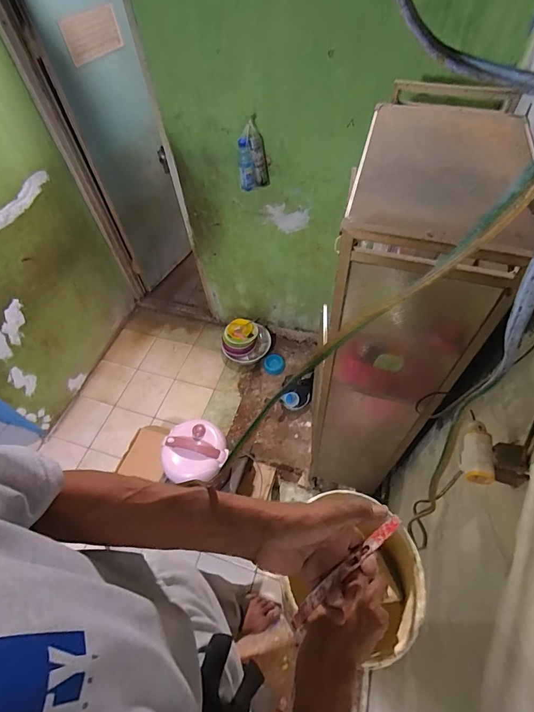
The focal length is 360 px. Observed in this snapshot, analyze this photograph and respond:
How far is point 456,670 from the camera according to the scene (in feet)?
2.619

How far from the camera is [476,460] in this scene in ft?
2.224

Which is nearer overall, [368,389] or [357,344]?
[357,344]

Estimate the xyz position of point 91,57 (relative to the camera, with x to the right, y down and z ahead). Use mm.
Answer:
(-1037, -1766, 2034)

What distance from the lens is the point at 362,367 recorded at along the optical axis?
41.03 inches

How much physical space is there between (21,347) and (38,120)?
4.436 feet

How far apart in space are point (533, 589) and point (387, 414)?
61.7cm

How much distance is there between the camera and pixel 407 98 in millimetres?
1006

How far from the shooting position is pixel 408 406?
107.8cm

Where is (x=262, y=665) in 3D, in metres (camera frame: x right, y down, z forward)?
(-0.012, 0.886, 1.086)

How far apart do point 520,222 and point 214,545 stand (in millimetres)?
815

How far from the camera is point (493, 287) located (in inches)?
26.62

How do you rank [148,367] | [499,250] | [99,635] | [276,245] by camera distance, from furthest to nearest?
1. [148,367]
2. [276,245]
3. [499,250]
4. [99,635]

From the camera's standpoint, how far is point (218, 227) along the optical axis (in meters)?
2.014

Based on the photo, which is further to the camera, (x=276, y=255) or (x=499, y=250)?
(x=276, y=255)

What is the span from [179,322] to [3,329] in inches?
45.71

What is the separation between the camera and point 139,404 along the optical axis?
100.00 inches

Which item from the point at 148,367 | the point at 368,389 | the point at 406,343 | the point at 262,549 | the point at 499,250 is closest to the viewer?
the point at 262,549

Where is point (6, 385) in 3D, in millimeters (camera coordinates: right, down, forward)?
(-1494, 164, 2079)

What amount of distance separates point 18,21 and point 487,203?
264.8 cm

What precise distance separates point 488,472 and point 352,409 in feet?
2.000

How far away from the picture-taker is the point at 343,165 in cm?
166.6

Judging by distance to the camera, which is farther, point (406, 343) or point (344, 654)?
point (406, 343)
